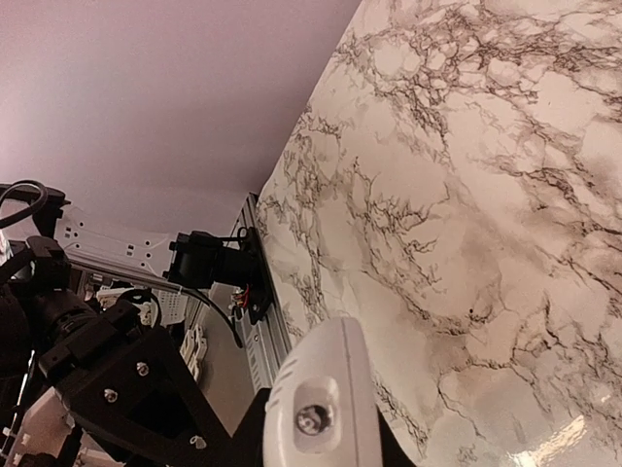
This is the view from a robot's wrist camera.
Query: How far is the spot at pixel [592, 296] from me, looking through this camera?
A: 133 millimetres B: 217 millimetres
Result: A
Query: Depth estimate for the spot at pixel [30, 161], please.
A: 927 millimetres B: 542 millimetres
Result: B
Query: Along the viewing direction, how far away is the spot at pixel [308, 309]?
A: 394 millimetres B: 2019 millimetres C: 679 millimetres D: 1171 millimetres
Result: A
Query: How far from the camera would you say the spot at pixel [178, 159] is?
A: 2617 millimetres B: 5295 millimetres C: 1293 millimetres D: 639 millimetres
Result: D
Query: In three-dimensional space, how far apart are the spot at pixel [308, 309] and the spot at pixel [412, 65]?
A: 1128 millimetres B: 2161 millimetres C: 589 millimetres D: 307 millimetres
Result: D
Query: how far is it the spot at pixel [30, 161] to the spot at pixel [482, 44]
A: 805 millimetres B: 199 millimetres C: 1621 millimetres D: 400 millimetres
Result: A
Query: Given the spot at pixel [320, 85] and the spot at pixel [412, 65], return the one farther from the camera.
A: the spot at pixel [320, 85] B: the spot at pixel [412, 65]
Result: A
